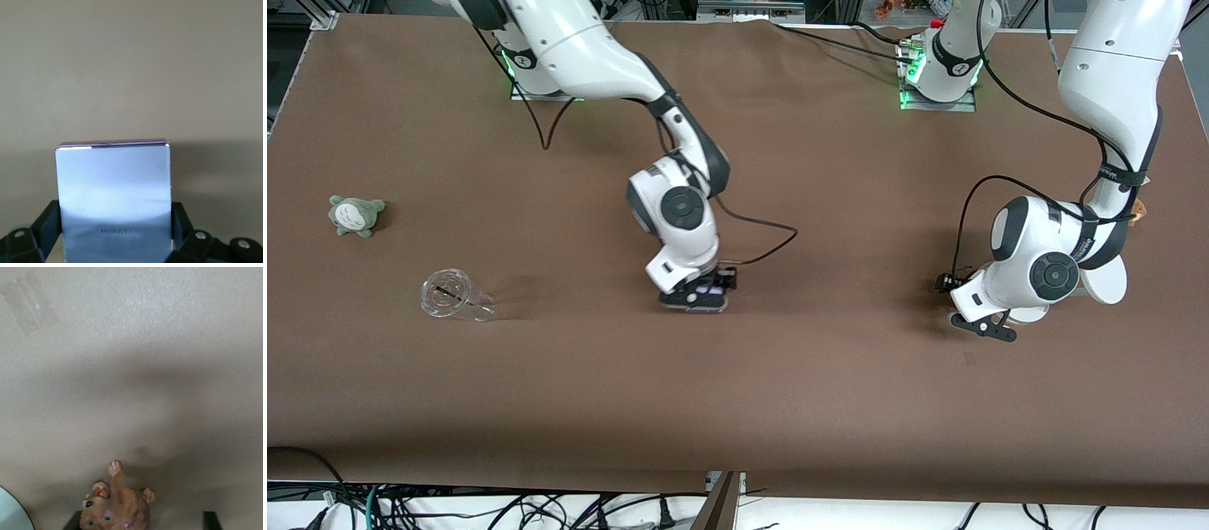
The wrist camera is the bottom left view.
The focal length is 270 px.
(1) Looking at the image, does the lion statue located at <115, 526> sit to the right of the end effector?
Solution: No
